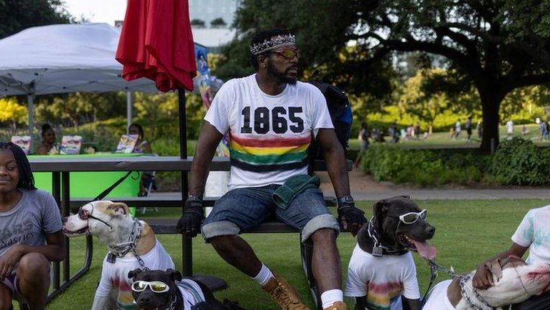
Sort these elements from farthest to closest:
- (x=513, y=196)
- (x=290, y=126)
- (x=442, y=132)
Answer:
(x=442, y=132) > (x=513, y=196) > (x=290, y=126)

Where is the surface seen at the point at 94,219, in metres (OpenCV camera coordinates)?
(-1.05, 0.38, 4.25)

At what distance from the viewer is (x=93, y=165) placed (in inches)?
204

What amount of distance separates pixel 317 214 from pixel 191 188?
2.80 feet

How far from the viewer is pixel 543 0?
48.7 feet

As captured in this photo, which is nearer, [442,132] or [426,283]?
[426,283]

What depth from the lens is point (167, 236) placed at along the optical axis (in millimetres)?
9323

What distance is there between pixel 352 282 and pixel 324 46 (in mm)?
17507

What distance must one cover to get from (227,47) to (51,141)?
688 inches

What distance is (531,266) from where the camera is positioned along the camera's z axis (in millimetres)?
3761

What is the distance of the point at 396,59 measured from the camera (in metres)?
31.3

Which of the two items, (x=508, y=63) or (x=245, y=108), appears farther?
(x=508, y=63)

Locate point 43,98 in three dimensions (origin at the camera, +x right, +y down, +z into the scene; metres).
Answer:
(-11.85, -2.86, 37.44)

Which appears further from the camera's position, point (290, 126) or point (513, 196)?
point (513, 196)

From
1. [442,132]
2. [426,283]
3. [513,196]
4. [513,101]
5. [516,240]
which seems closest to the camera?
[516,240]

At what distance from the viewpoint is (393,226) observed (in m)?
4.06

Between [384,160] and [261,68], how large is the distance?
12780 millimetres

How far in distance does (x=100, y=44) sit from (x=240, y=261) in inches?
288

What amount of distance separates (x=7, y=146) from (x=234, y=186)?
1471 millimetres

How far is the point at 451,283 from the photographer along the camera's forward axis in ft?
13.0

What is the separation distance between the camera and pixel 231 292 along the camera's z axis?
19.2 ft

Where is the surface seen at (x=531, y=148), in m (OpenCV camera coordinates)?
(5.75, -0.15, 16.17)

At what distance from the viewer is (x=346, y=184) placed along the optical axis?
4.79 metres
